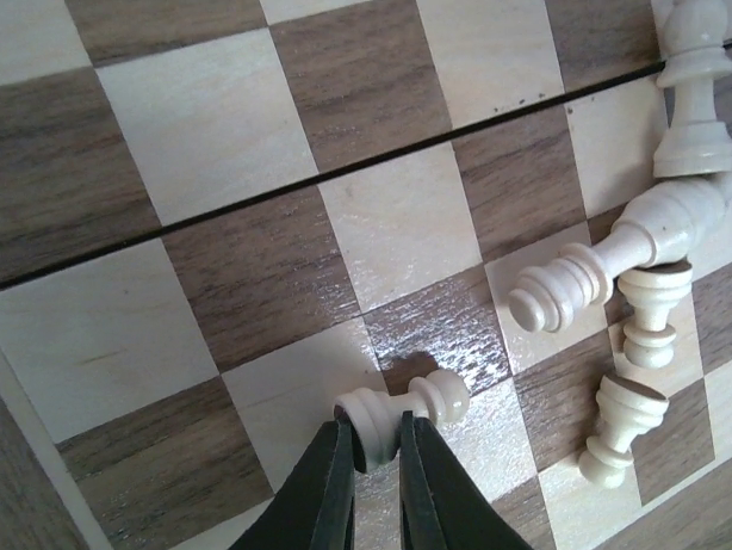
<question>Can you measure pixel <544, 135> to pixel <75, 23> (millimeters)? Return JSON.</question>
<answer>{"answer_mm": 94}</answer>
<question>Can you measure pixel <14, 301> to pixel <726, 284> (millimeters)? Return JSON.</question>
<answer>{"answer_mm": 174}</answer>
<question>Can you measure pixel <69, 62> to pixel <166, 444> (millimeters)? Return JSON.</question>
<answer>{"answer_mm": 70}</answer>
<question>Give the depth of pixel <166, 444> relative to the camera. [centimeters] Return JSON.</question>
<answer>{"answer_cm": 9.0}</answer>
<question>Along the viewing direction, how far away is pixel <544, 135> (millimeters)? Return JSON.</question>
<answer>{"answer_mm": 107}</answer>
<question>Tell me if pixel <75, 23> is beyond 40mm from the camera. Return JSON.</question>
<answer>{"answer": true}</answer>
